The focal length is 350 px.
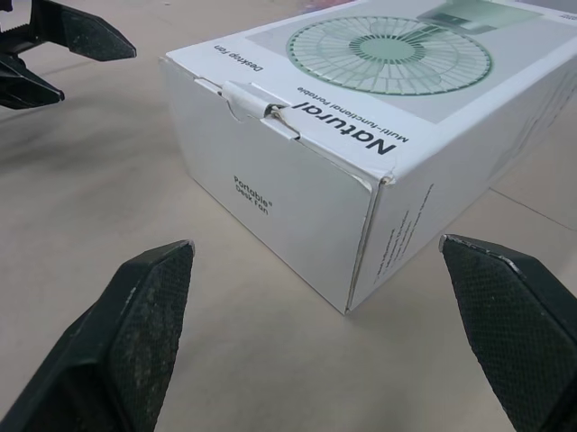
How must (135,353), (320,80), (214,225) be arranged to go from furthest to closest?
(214,225) → (320,80) → (135,353)

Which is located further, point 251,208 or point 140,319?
point 251,208

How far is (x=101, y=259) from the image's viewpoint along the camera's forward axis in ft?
0.67

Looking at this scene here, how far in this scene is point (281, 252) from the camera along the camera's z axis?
7.97 inches

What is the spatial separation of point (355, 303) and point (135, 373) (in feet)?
0.44

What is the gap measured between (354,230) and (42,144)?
268 millimetres

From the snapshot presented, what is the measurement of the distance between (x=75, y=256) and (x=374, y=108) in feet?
0.61

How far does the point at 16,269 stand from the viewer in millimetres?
199

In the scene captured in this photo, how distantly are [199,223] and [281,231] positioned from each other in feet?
0.21

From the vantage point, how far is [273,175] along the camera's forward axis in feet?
0.56

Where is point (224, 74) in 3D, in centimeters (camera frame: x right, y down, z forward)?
(-3.3, -7.3, 18.2)

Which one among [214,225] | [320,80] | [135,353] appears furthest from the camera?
[214,225]

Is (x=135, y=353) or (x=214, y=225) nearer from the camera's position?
(x=135, y=353)

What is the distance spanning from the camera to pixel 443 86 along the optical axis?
0.18m

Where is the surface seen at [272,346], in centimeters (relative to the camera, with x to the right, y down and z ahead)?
(-0.8, 6.3, 17.1)

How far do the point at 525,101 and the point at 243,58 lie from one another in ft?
0.50

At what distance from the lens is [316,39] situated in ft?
0.70

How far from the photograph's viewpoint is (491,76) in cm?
18.2

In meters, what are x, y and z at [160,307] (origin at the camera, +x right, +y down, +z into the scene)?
(-0.027, 0.019, 0.075)

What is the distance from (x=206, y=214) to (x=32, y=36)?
0.16 metres

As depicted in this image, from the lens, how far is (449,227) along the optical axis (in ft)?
0.74

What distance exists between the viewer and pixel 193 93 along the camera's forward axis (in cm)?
19.1

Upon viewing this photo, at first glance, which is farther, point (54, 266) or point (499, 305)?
point (54, 266)
